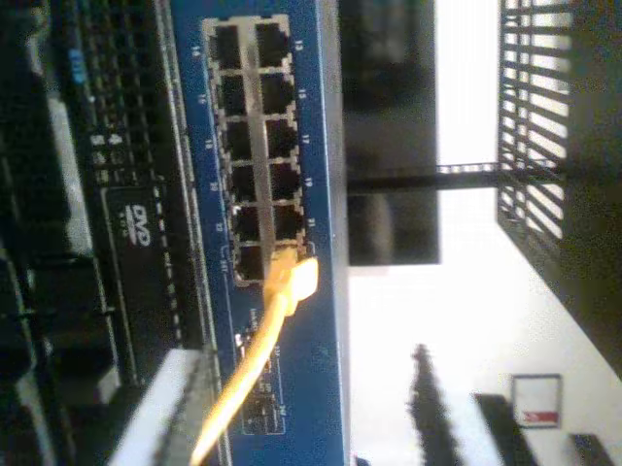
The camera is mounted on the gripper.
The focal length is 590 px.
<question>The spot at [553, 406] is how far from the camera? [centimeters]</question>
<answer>about 403.4cm</answer>
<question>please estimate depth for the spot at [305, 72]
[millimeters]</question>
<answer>about 179mm</answer>
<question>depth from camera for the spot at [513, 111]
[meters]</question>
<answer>about 0.535m</answer>
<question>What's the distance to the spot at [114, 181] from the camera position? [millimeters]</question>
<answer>about 181mm</answer>
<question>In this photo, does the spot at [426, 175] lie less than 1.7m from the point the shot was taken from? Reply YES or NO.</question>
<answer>YES</answer>
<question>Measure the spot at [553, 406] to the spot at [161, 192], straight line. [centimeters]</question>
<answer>about 435.5cm</answer>
